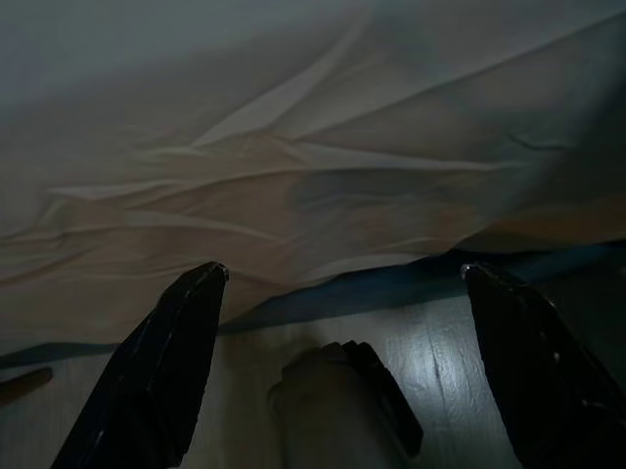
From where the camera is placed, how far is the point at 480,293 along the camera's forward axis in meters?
0.102

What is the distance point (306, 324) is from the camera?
1.943ft

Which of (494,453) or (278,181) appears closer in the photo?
(278,181)

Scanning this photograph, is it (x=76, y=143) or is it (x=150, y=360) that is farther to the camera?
(x=76, y=143)

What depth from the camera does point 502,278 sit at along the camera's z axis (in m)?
0.096

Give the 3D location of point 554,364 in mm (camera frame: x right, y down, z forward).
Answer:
(42, 23, 71)

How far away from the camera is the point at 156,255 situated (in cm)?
21.2

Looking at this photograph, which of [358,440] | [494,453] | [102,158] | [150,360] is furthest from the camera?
[494,453]

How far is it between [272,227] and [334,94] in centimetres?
9.2

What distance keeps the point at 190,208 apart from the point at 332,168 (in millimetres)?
66

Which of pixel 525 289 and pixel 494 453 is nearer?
pixel 525 289

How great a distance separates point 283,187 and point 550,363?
0.124 meters

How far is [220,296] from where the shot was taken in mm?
108

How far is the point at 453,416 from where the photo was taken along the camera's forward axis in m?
0.528

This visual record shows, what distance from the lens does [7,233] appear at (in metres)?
0.173

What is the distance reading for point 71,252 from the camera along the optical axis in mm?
198

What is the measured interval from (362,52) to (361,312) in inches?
19.09

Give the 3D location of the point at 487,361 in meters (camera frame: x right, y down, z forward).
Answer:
(0.041, 0.031, 0.096)

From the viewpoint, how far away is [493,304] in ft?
0.309

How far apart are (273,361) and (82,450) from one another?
54.4 centimetres

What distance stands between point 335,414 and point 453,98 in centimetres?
16.7

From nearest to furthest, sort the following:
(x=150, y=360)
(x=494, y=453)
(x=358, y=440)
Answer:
(x=150, y=360) → (x=358, y=440) → (x=494, y=453)

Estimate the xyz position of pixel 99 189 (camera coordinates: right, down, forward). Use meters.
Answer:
(-0.086, -0.018, 0.156)
